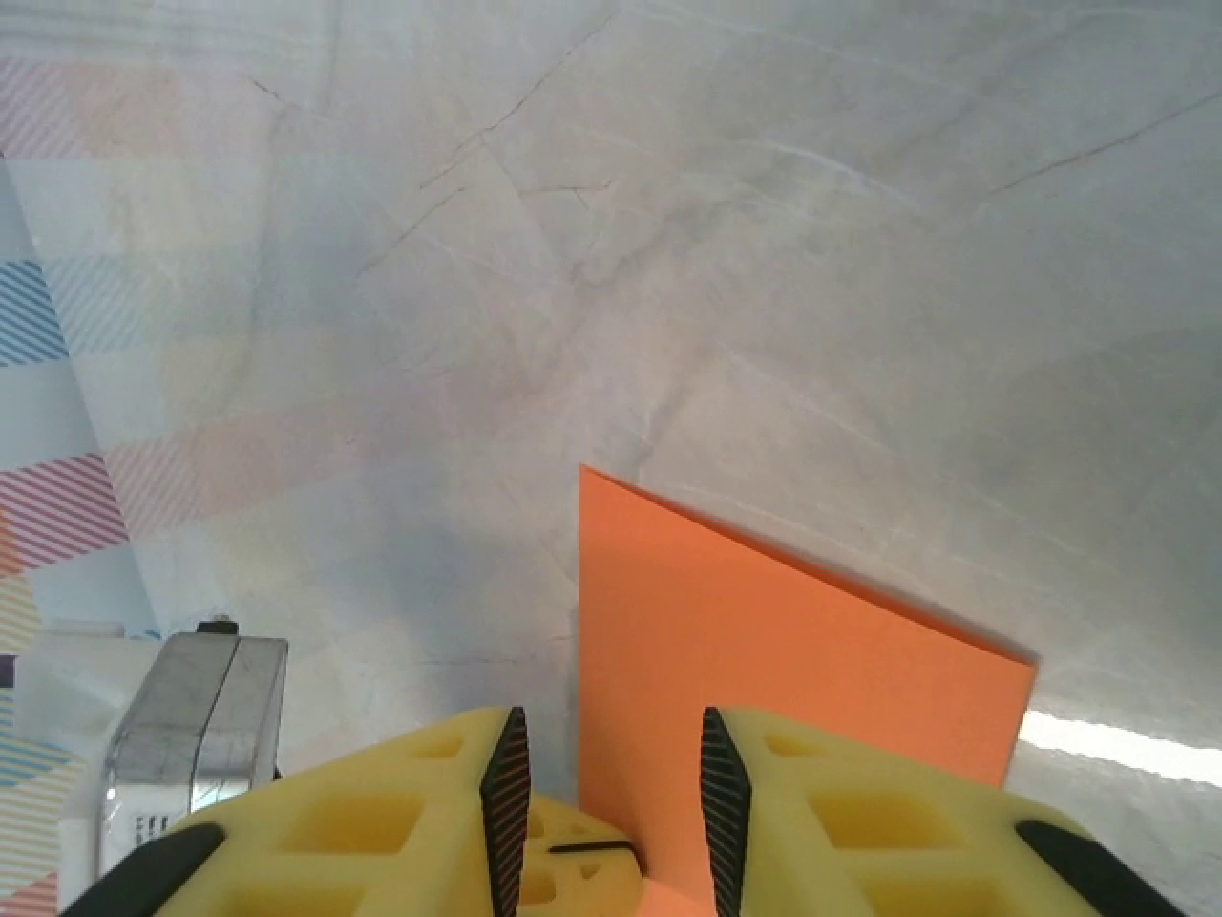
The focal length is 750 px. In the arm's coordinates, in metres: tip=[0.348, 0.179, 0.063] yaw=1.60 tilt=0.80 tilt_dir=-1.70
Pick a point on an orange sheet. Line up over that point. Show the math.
Orange sheet: pixel (701, 616)
Spot straight below the gripper: (837, 591)
Offset right in the picture ≈ -0.030 m
Offset up in the picture ≈ -0.018 m
Picture right, in the arm's axes = (cos(yaw), sin(yaw)) = (cos(1.60), sin(1.60)) = (-0.029, 1.000)
Picture up, in the arm's axes = (-sin(yaw), cos(yaw)) = (-1.000, -0.029)
Move = offset right · picture right + offset up · picture up = -0.030 · (-0.029, 1.000) + (-0.018) · (-1.000, -0.029) = (0.019, -0.029) m
Target = tip + move = (0.348, 0.179) + (0.019, -0.029) = (0.367, 0.150) m
Distance to move = √(0.019² + (-0.029)²) = 0.035 m
Lined up to begin with (within 0.02 m)? 0.035 ≥ 0.02, so no
